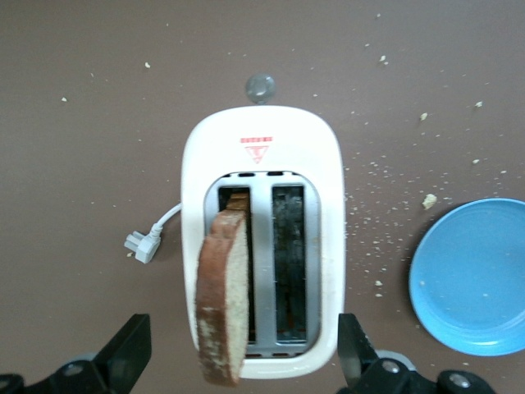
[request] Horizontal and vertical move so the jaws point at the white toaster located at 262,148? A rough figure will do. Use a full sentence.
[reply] For the TCP to aim directly at the white toaster located at 262,148, the required in-plane correction is 8 millimeters right and 94 millimeters up.
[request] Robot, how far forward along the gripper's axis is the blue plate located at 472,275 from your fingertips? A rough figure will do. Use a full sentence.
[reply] Along the tool axis, the blue plate located at 472,275 sits beyond the tool tip by 234 millimeters.
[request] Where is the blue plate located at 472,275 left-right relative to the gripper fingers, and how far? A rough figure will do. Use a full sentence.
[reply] Laterally, the blue plate located at 472,275 lies away from the gripper tips by 273 millimeters right.
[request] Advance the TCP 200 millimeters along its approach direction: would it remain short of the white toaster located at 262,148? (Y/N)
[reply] N
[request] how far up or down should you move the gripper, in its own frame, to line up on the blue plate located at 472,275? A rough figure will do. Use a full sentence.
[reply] The TCP, moving up or down in the gripper frame to center on the blue plate located at 472,275, needs to go 54 millimeters down.
